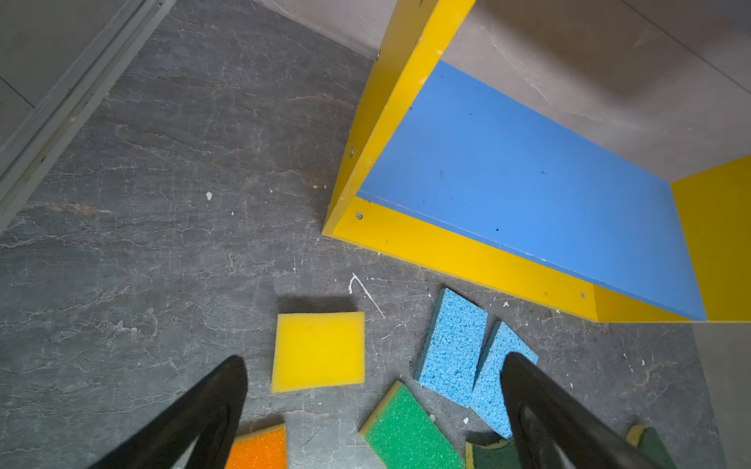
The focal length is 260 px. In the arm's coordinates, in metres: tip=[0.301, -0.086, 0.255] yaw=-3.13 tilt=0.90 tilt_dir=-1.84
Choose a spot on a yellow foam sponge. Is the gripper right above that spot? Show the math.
Yellow foam sponge: at (319, 352)
Where the gripper would land: (307, 351)
Offset right in the picture ≈ 0.013 m
Offset up in the picture ≈ -0.001 m
Picture right, in the arm's axes = (cos(yaw), sin(yaw)) = (cos(-3.13), sin(-3.13)) = (-1.000, -0.012)
Picture up, in the arm's axes = (-sin(yaw), cos(yaw)) = (0.012, -1.000)
Move = offset right × picture right + offset up × picture up = 0.013 × (-1.000, -0.012) + (-0.001) × (0.012, -1.000) = (-0.013, 0.001) m
New position = tip + move = (0.301, -0.086) + (-0.013, 0.001) = (0.288, -0.085) m
Distance to move = √((-0.013)² + 0.001²) = 0.013 m
Lined up (within 0.02 m)? 0.013 < 0.02, so yes
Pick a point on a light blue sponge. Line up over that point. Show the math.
Light blue sponge: at (447, 368)
Where the gripper would land: (307, 351)
Offset right in the picture ≈ 0.183 m
Offset up in the picture ≈ -0.023 m
Picture right, in the arm's axes = (cos(yaw), sin(yaw)) = (cos(-3.13), sin(-3.13)) = (-1.000, -0.012)
Picture up, in the arm's axes = (-sin(yaw), cos(yaw)) = (0.012, -1.000)
Move = offset right × picture right + offset up × picture up = 0.183 × (-1.000, -0.012) + (-0.023) × (0.012, -1.000) = (-0.183, 0.021) m
New position = tip + move = (0.301, -0.086) + (-0.183, 0.021) = (0.118, -0.065) m
Distance to move = √((-0.183)² + 0.021²) = 0.184 m
Lined up already (within 0.02 m)? 0.184 ≥ 0.02, so no
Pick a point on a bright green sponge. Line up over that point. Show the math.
Bright green sponge: at (400, 434)
Where the gripper would land: (307, 351)
Offset right in the picture ≈ 0.111 m
Offset up in the picture ≈ -0.082 m
Picture right, in the arm's axes = (cos(yaw), sin(yaw)) = (cos(-3.13), sin(-3.13)) = (-1.000, -0.012)
Picture up, in the arm's axes = (-sin(yaw), cos(yaw)) = (0.012, -1.000)
Move = offset right × picture right + offset up × picture up = 0.111 × (-1.000, -0.012) + (-0.082) × (0.012, -1.000) = (-0.112, 0.081) m
New position = tip + move = (0.301, -0.086) + (-0.112, 0.081) = (0.189, -0.005) m
Distance to move = √((-0.112)² + 0.081²) = 0.138 m
Lined up already (within 0.02 m)? 0.138 ≥ 0.02, so no
